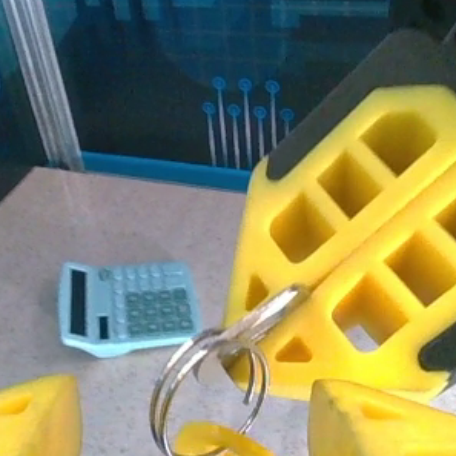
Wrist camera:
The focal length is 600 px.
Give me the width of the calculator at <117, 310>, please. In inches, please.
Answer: I'd put it at 5.6 inches.
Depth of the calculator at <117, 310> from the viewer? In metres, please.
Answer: Estimated at 0.629 metres.
